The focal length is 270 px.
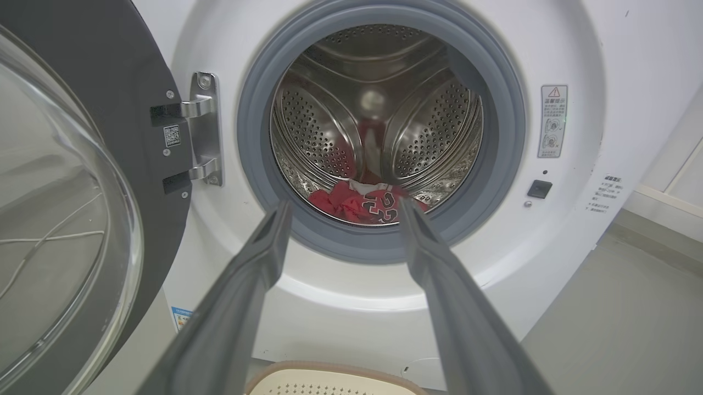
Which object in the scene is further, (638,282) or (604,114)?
(638,282)

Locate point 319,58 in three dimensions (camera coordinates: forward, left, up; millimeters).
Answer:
(632, 66, 307)

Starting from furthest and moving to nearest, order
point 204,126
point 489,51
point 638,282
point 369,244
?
point 638,282 > point 369,244 > point 204,126 > point 489,51

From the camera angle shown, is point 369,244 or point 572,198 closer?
point 572,198

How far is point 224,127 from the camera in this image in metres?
0.33

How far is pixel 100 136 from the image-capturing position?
8.42 inches

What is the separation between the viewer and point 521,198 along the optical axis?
34.0cm

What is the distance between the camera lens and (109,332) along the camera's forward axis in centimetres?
19.3

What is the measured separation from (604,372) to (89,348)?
3.290 ft

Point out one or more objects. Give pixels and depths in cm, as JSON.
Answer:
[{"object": "door hinge", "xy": [203, 129], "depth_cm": 32.7}]

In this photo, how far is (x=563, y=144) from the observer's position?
0.994 feet

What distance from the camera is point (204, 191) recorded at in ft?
1.23

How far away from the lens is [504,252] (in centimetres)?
37.7

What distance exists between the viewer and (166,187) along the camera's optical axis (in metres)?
0.29

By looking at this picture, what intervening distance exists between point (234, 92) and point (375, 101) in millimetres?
422

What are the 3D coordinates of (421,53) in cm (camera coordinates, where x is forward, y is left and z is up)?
(61.0, -16.6, 30.9)

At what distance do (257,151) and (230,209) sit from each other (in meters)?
0.10

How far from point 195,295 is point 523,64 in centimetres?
56.3
